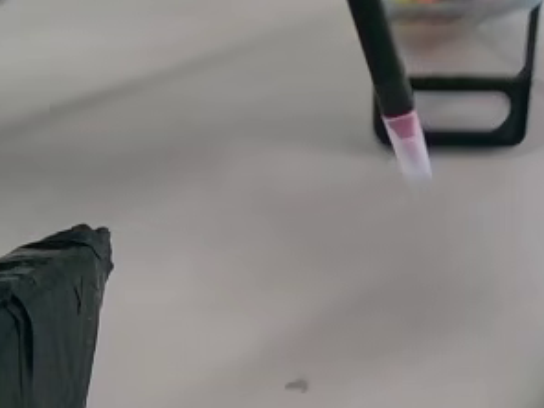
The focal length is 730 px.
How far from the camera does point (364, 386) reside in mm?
274

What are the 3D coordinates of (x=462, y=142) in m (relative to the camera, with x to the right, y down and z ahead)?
(0.095, -0.031, 0.359)

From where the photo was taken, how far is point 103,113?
0.383 m

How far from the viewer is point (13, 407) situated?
0.068 m

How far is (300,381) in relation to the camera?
27.7 centimetres

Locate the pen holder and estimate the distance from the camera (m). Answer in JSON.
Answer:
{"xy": [465, 102], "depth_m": 0.382}

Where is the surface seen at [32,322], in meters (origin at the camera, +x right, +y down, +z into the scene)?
(-0.024, 0.012, 0.073)

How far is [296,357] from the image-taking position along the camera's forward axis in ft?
0.932

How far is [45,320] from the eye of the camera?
7.7 centimetres

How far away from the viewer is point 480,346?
284mm

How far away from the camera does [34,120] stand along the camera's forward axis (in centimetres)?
38.3

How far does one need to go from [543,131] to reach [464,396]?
0.164 meters
